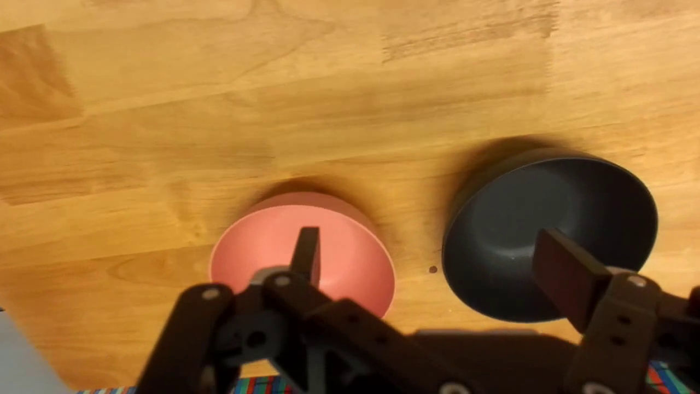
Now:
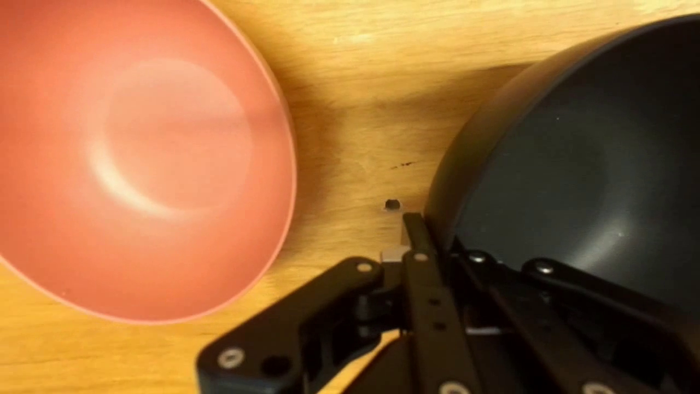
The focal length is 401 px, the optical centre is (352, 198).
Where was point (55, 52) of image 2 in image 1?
[251, 219]
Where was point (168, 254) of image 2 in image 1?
hidden
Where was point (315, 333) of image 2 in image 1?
on the gripper
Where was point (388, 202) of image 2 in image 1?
[430, 268]
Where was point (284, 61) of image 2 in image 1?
[372, 205]
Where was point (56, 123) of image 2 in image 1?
[244, 247]
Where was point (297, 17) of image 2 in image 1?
[380, 185]
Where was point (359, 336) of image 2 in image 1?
on the gripper
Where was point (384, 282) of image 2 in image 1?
on the gripper
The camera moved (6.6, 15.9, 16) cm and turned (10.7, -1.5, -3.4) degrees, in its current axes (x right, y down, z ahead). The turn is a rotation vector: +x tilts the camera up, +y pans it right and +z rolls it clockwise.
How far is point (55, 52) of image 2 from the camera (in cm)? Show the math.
Same point in image 1: (251, 219)
Lens distortion: small
Without the rotation = (251, 219) rotated by (-10.7, 1.5, 3.4) degrees = (256, 289)
Parallax in y = 289 - 52 = 237 px
Pixels from centre = 289 - 198 = 91 px
Depth = (focal length × move down - pixels from centre × move ahead) / parallax = (401 × 15.9 - 91 × 16) / 237 = (6375.9 - 1456) / 237 = 4919.9 / 237 = 20.8 cm
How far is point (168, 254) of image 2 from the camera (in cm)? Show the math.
Same point in image 1: hidden, so can't triangulate
Depth by eye ≈ 25.0 cm
